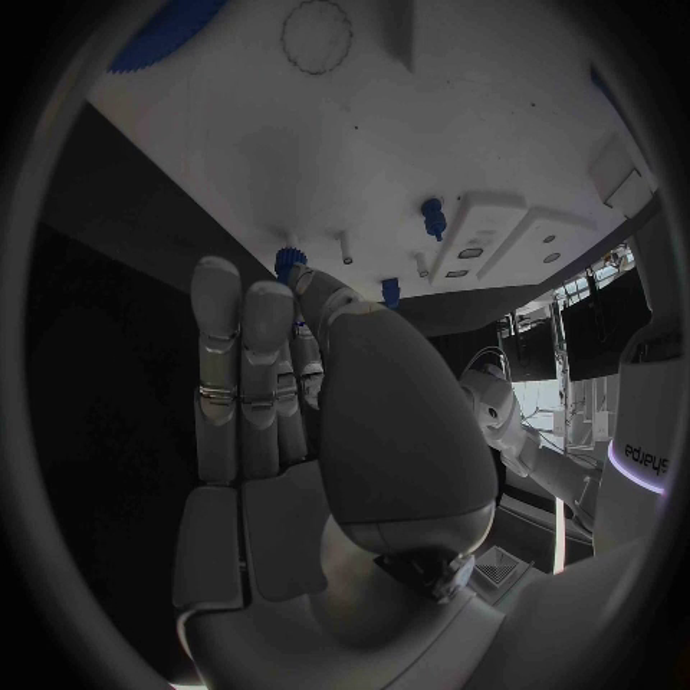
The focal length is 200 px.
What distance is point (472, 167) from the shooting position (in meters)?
0.076

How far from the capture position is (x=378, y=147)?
73mm

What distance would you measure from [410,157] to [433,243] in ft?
0.274

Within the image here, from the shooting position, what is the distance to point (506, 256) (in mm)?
146

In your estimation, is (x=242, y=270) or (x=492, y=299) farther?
(x=492, y=299)

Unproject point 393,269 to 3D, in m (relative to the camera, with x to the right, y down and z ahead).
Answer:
(0.054, -0.062, 0.189)

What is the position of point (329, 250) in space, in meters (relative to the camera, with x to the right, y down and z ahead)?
(-0.009, -0.062, 0.152)

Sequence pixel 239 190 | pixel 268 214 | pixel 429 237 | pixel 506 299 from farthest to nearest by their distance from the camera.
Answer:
pixel 506 299, pixel 429 237, pixel 268 214, pixel 239 190

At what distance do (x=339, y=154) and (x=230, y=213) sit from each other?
0.233ft

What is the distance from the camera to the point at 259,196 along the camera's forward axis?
0.091m

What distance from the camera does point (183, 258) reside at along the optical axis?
0.421 feet

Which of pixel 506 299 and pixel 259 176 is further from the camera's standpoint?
pixel 506 299

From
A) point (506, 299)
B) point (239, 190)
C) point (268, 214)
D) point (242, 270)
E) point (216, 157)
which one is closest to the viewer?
point (216, 157)

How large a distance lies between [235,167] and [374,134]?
0.068 metres

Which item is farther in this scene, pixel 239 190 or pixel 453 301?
pixel 453 301

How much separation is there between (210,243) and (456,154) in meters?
0.170

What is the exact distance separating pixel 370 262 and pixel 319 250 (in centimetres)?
5.1

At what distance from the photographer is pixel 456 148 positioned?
6.8 cm

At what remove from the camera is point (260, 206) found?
9.8cm

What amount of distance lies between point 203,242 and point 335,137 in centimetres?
11.6

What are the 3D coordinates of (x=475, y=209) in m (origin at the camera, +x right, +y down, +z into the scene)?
(0.089, -0.072, 0.097)

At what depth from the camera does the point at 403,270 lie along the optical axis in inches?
7.60

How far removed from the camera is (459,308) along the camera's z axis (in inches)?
13.53
